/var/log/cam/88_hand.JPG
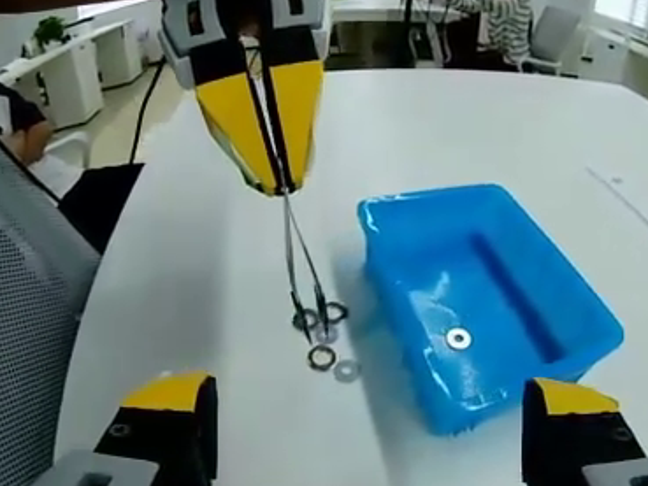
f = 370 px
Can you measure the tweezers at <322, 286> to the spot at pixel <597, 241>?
27.0 cm
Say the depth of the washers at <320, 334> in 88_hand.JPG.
24.4 cm
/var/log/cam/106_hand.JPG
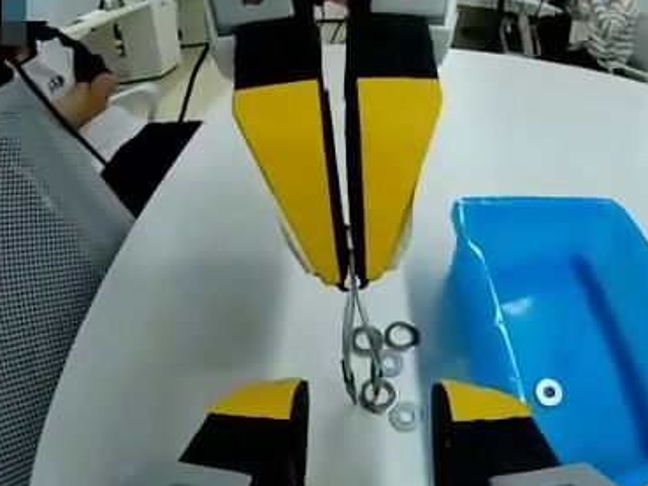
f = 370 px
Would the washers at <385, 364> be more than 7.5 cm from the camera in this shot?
Yes
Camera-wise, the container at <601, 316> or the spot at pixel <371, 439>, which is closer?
The spot at pixel <371, 439>
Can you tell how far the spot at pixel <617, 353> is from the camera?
16.3 cm
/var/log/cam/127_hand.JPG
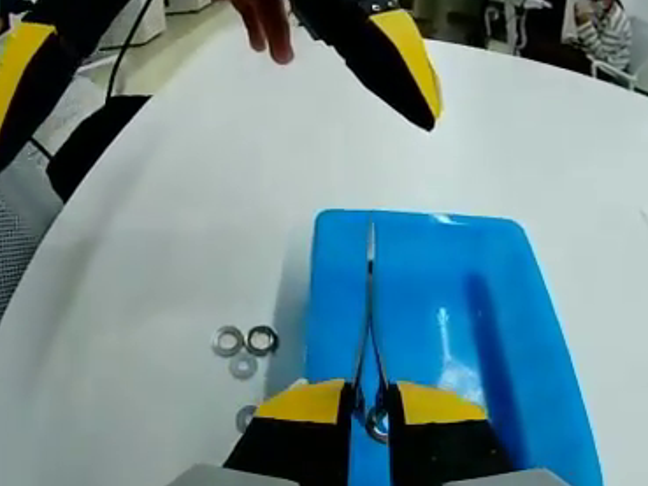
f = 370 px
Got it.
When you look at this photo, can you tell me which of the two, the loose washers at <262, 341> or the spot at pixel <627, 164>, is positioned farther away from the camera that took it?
The spot at pixel <627, 164>
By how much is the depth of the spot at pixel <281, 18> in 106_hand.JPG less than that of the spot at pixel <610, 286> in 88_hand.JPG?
16.2 cm
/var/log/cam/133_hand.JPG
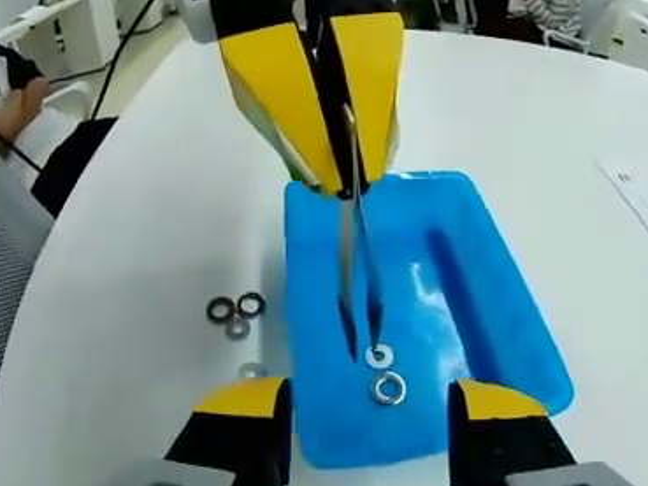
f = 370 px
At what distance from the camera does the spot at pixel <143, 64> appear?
248.9 cm
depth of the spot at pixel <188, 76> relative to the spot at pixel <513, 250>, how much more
22.9 cm
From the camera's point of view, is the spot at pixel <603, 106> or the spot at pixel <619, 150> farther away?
The spot at pixel <603, 106>
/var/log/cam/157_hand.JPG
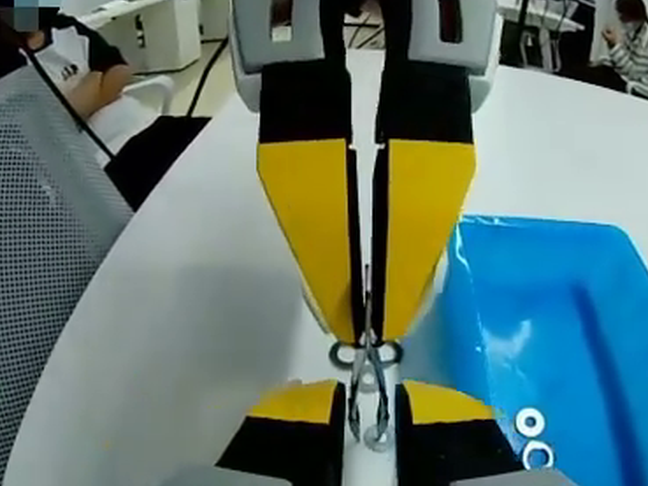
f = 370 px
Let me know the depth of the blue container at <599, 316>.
18.6 cm
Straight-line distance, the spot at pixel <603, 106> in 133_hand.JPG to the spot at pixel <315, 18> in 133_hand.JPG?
59.1 cm
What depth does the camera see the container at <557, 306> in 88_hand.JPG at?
21.3 cm
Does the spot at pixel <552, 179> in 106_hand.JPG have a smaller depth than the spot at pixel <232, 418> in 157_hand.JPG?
No
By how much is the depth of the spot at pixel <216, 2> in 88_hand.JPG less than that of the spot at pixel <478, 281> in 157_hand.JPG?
7.4 cm
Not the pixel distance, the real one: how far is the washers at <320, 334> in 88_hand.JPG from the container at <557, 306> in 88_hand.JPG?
16.3 cm
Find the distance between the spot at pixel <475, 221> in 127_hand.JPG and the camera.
20.3 cm
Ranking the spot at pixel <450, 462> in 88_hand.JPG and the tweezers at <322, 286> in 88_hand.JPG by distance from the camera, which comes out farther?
The tweezers at <322, 286> in 88_hand.JPG
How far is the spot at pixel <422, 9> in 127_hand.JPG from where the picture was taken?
257.7 cm
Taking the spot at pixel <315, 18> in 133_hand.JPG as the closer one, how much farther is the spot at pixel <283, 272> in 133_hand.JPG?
15.4 cm
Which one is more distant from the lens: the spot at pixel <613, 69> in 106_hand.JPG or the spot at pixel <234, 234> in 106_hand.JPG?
The spot at pixel <613, 69> in 106_hand.JPG
